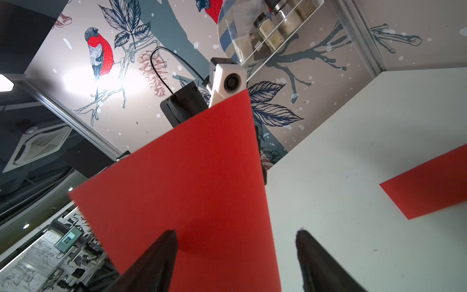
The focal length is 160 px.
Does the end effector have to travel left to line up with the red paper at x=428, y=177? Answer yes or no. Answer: no
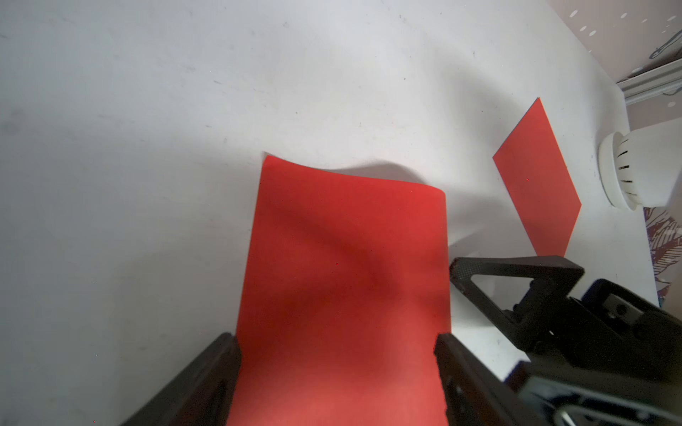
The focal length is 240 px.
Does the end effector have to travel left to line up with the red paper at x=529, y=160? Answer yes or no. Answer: no
